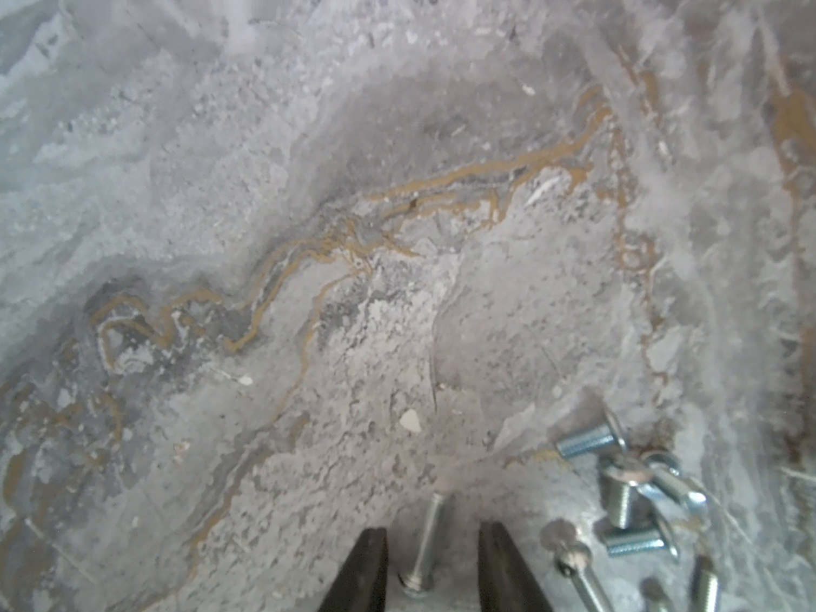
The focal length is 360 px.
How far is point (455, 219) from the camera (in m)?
0.091
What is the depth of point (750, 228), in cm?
8.8
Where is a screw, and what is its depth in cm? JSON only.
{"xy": [417, 582], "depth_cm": 9.4}
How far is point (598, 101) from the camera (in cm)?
8.9
